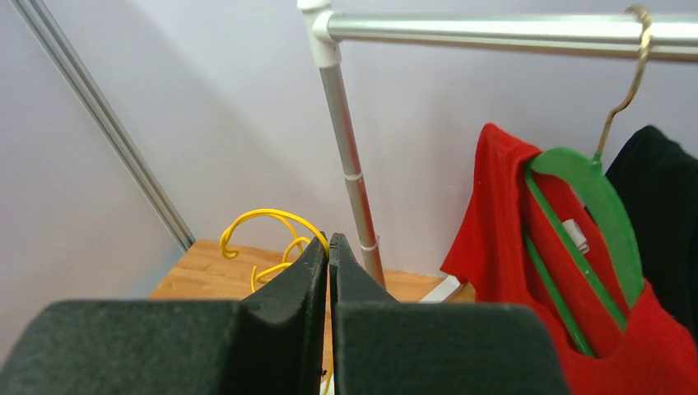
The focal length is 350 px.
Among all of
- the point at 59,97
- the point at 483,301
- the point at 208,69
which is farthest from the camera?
the point at 59,97

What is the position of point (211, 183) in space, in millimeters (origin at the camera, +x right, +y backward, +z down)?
(-297, -785, -28)

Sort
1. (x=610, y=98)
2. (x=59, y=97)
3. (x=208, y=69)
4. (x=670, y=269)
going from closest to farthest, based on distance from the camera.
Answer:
1. (x=670, y=269)
2. (x=610, y=98)
3. (x=208, y=69)
4. (x=59, y=97)

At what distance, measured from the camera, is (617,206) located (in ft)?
0.61

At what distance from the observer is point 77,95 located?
70.0cm

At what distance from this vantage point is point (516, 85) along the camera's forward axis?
0.44 meters

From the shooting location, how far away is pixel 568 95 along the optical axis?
1.390ft

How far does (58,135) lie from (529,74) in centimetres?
81.6

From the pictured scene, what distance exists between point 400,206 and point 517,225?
1.074ft

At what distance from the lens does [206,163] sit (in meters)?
0.75

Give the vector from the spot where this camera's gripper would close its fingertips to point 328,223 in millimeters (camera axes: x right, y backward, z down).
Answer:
(-29, -585, 38)

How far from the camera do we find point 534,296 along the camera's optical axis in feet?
1.02

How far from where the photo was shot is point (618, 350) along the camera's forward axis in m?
0.19

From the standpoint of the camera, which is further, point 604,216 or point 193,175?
point 193,175

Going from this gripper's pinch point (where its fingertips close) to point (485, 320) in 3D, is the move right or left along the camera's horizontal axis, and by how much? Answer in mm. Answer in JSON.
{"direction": "right", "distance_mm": 19}

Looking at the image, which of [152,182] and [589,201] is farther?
[152,182]

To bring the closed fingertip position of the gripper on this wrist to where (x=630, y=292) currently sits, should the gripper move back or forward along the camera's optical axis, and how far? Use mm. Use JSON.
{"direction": "forward", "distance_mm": 32}

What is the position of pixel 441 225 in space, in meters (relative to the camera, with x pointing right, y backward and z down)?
(0.171, -0.631, 0.054)

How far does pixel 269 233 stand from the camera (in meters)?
0.83

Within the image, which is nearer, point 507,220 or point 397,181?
point 507,220

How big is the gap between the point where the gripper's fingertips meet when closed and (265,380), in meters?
0.10

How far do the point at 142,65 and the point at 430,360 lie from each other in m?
0.75

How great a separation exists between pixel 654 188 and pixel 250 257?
777mm

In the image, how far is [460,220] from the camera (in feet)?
2.00

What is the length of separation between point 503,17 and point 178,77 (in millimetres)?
579

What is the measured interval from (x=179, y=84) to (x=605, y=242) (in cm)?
65.9

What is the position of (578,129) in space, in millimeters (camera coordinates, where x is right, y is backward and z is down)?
(296, -446, -84)
